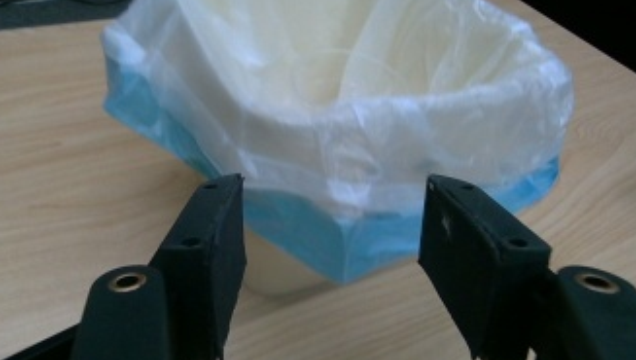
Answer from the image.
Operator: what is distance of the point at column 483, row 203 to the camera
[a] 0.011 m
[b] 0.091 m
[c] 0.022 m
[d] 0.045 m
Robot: [b] 0.091 m
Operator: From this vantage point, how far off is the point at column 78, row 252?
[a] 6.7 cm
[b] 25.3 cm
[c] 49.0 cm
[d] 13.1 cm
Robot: [b] 25.3 cm
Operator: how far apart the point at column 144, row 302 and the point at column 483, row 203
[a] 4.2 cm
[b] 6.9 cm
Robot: [b] 6.9 cm
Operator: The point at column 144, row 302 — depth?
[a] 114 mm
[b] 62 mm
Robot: [b] 62 mm
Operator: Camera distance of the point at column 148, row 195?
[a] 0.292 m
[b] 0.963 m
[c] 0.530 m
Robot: [a] 0.292 m
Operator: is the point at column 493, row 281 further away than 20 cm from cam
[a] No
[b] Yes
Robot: [a] No
